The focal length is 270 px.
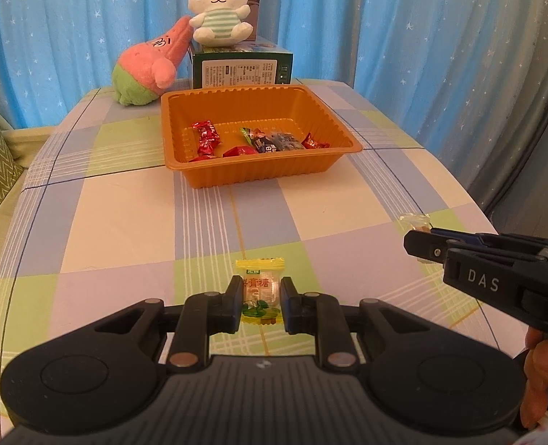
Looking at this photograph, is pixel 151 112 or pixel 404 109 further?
pixel 404 109

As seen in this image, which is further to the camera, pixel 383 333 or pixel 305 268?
pixel 305 268

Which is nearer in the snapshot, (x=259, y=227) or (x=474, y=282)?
(x=474, y=282)

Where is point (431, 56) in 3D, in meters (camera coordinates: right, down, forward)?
(0.557, -0.570, 0.689)

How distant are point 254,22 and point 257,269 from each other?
60.1cm

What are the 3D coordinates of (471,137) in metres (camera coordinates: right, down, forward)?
(0.861, -0.360, 0.895)

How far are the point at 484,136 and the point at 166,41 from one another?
3.907 ft

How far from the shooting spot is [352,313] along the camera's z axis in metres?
0.095

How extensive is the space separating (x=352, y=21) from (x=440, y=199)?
22.82 inches

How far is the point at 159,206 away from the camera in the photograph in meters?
0.323

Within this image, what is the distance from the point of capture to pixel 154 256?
27.4cm

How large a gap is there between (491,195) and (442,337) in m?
1.472

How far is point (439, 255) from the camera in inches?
6.02

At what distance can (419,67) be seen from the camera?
70.8 centimetres

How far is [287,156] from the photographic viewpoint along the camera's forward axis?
325 millimetres

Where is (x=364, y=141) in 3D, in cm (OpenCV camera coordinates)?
(18.1, -16.0, 49.8)

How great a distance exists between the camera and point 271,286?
14.7 cm

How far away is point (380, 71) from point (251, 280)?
3.082 ft

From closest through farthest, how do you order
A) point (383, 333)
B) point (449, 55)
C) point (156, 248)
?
1. point (383, 333)
2. point (156, 248)
3. point (449, 55)

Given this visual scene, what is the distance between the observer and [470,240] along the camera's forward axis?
0.514 ft

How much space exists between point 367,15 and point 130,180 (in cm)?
81.7

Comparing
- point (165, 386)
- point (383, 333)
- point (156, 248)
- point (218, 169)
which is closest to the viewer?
point (165, 386)

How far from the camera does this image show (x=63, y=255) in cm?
24.8
